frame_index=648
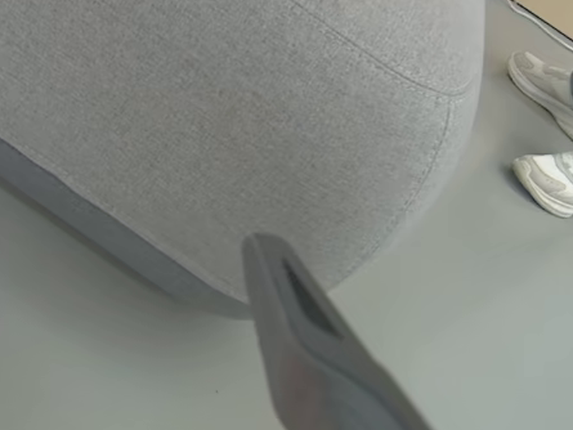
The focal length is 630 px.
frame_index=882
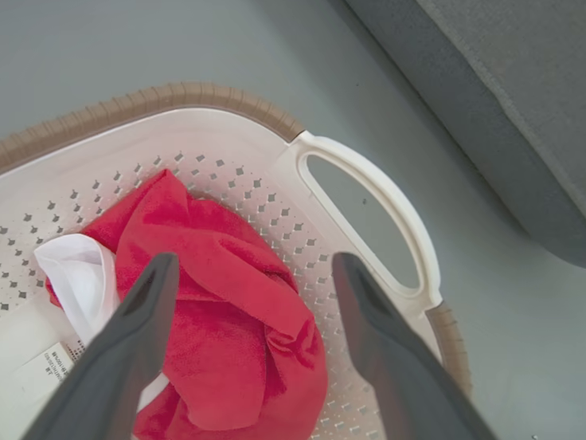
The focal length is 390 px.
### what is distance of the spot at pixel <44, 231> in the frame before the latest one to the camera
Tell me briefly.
Roughly 22.4 inches from the viewpoint.

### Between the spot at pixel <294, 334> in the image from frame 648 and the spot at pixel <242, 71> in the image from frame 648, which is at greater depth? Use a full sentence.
The farther one is the spot at pixel <242, 71> in the image from frame 648.

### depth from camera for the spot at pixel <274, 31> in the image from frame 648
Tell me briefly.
Roughly 15.5 inches.

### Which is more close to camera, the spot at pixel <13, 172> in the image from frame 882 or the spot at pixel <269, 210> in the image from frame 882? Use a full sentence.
The spot at pixel <13, 172> in the image from frame 882 is closest.

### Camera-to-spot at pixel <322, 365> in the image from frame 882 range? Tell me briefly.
I'd say 8.8 inches.

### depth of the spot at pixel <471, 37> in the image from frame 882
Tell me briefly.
13.4 inches, roughly.

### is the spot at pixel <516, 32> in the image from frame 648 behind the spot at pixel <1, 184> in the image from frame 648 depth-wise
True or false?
true

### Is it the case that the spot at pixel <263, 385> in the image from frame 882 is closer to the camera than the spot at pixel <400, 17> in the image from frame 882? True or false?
true

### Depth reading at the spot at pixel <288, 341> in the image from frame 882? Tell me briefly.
It's about 8.2 inches away.

